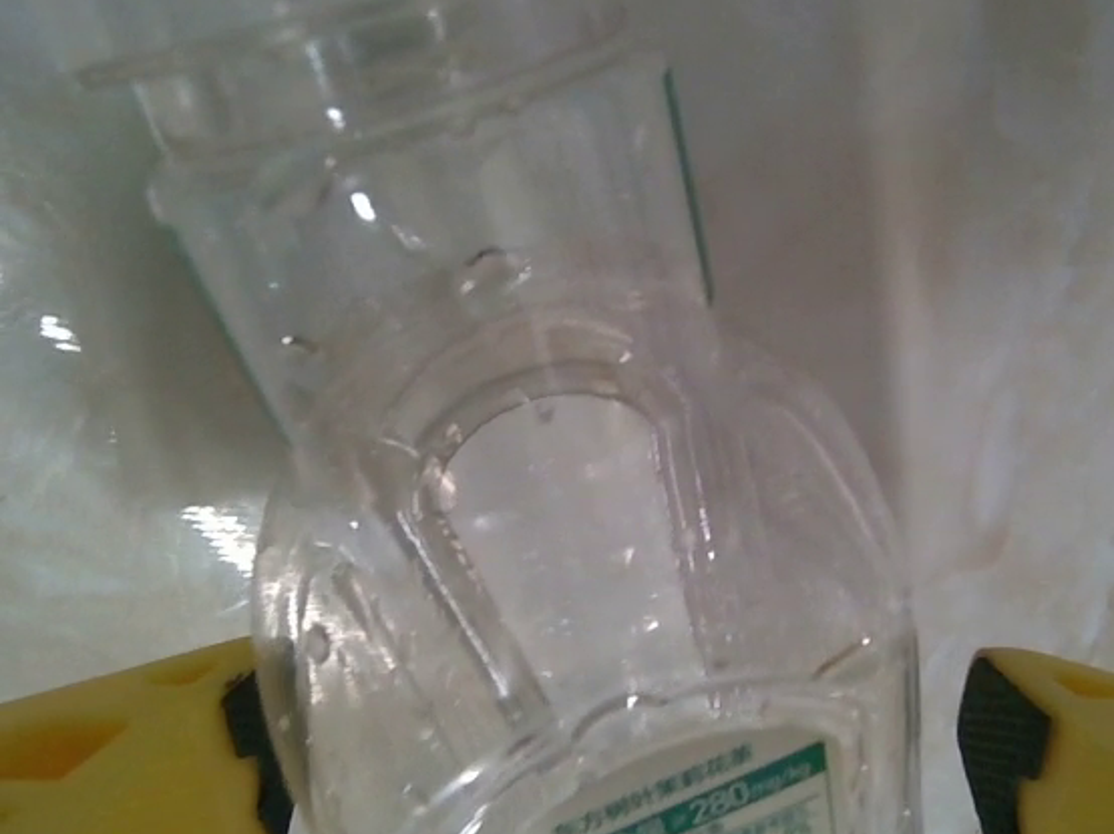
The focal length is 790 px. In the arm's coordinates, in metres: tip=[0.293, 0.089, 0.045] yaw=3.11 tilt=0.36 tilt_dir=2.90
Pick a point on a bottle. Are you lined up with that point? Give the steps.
Bottle: pixel (485, 406)
Going straight down, the gripper lands at: (560, 510)
Error right in the image ≈ -0.012 m
Error up in the image ≈ 0.032 m
Image right, in the arm's axes = (cos(yaw), sin(yaw)) = (cos(3.11), sin(3.11)) = (-1.000, 0.032)
Image up, in the arm's axes = (-sin(yaw), cos(yaw)) = (-0.032, -1.000)
Move = error right * image right + error up * image up = -0.012 * (-1.000, 0.032) + 0.032 * (-0.032, -1.000) = (0.011, -0.032) m
New position = tip + move = (0.293, 0.089) + (0.011, -0.032) = (0.304, 0.057) m
Distance to move = sqrt(0.011^2 + (-0.032)^2) = 0.034 m
Lined up (within 0.02 m)? 0.034 >= 0.02, so no
